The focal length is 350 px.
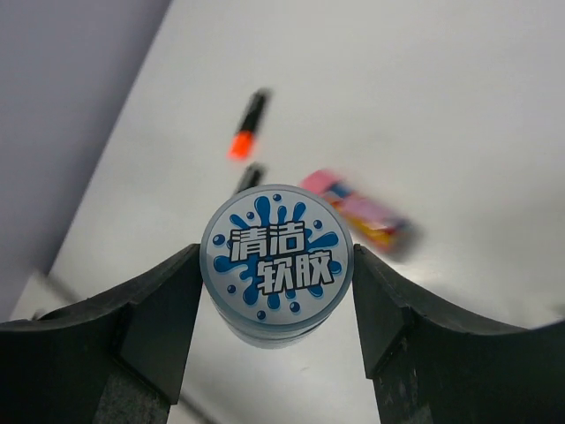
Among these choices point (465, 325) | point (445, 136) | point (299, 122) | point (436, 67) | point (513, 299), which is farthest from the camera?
point (299, 122)

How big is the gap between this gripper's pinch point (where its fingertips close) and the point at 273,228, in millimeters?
19

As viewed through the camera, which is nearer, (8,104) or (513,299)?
(513,299)

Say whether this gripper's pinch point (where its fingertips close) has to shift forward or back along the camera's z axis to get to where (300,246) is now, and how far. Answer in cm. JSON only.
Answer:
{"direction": "back", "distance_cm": 1.8}

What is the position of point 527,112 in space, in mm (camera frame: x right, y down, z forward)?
(236, -96, 341)

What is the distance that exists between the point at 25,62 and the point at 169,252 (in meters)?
0.449

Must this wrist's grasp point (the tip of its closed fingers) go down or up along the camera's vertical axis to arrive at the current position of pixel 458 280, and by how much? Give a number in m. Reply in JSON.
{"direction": "down", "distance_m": 0.048}

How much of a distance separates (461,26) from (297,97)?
214mm

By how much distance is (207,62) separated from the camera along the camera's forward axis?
0.597 m

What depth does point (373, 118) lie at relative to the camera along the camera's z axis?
1.371ft

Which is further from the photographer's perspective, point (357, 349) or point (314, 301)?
point (357, 349)

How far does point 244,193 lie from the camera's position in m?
0.143

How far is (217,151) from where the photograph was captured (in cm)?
52.5

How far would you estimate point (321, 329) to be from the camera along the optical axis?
1.233 ft

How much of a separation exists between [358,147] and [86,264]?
501 millimetres

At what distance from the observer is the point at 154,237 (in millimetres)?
537

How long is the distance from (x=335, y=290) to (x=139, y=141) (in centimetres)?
59.4

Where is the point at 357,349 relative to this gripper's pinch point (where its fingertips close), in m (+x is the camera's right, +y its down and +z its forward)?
(0.075, 0.124, 0.204)

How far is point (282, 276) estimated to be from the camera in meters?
0.127

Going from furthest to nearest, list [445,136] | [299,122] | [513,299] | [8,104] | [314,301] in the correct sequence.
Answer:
[8,104], [299,122], [445,136], [513,299], [314,301]

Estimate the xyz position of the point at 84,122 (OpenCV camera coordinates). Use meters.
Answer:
(-0.427, -0.181, 0.711)

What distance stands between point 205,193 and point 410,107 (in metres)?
0.303

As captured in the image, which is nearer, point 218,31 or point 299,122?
point 299,122

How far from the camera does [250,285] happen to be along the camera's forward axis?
125mm

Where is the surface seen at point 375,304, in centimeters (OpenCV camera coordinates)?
(2.6, 2.9, 10.4)

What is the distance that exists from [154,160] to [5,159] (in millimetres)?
282

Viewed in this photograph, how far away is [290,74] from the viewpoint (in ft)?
1.638
